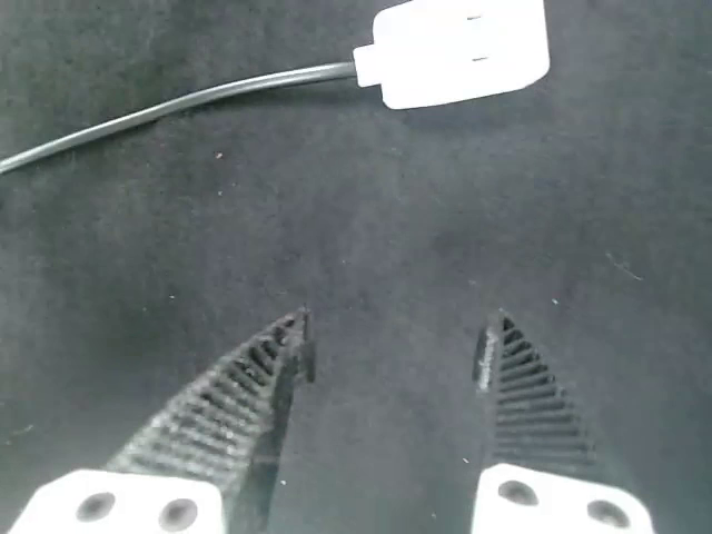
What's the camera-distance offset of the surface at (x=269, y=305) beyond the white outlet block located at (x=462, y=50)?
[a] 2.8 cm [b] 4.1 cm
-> [a]
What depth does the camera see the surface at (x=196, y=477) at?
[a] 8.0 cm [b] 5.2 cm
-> [a]
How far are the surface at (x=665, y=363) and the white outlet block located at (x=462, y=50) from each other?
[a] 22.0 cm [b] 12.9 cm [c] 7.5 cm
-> [b]
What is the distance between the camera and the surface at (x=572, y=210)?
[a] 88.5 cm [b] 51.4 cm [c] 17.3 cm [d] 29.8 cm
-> [c]
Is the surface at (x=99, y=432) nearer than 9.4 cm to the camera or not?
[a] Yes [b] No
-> [b]
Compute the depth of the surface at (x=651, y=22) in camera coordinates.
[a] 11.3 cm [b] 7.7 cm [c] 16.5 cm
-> [c]
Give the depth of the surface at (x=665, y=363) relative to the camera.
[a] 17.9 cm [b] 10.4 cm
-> [a]
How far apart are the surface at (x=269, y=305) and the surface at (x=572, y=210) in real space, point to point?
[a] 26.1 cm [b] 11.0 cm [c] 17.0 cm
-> [b]
